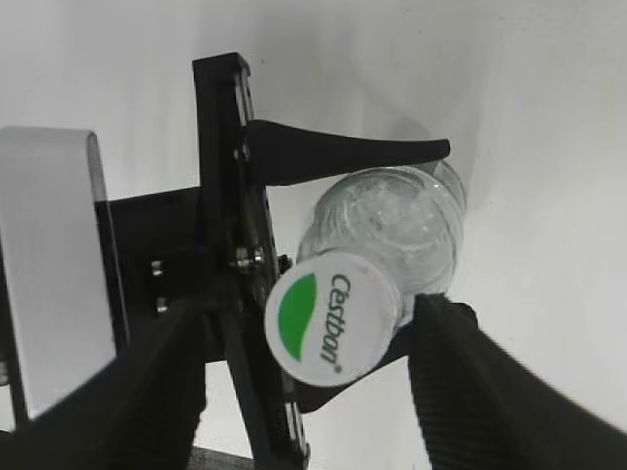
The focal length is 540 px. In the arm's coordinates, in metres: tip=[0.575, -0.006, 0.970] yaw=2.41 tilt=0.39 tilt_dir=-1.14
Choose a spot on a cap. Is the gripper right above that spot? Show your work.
Cap: at (329, 321)
Where the gripper would land: (330, 307)
Gap right in the picture ≈ -0.001 m
Gap up in the picture ≈ -0.003 m
Picture right, in the arm's axes = (cos(yaw), sin(yaw)) = (cos(2.41), sin(2.41)) = (-0.744, 0.668)
Picture up, in the arm's axes = (-sin(yaw), cos(yaw)) = (-0.668, -0.744)
Move = gap right × picture right + gap up × picture up = -0.001 × (-0.744, 0.668) + (-0.003) × (-0.668, -0.744) = (0.003, 0.002) m
Goal = tip + move = (0.575, -0.006) + (0.003, 0.002) = (0.578, -0.004) m
Distance to move = √(0.003² + 0.002²) = 0.004 m
Lined up (within 0.02 m)? 0.004 < 0.02, so yes
